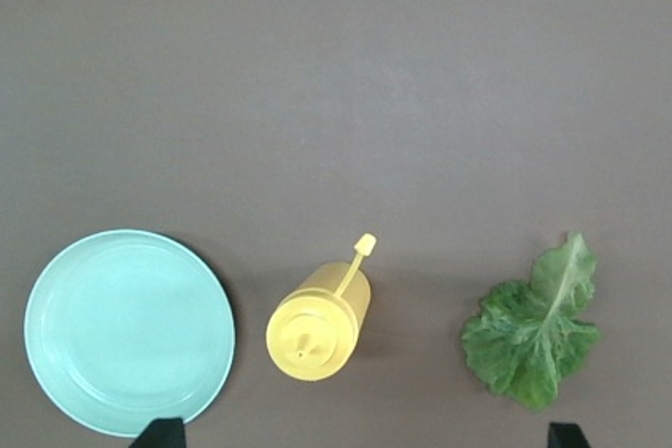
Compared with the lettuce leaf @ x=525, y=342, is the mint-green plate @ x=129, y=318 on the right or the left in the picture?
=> left
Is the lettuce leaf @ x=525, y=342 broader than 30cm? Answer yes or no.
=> no
